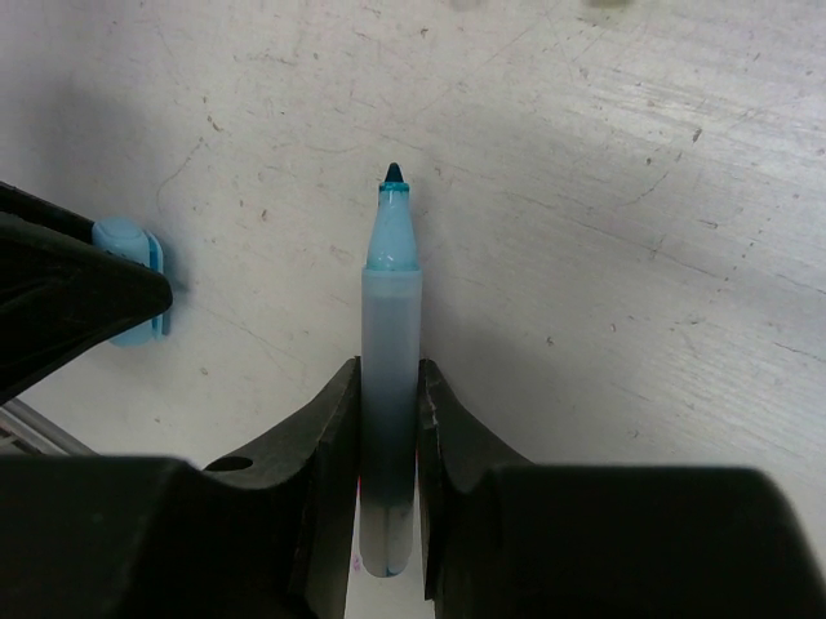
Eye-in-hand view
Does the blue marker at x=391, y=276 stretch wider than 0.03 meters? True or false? false
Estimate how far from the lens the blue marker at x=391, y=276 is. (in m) 0.113
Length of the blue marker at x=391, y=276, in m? 0.103
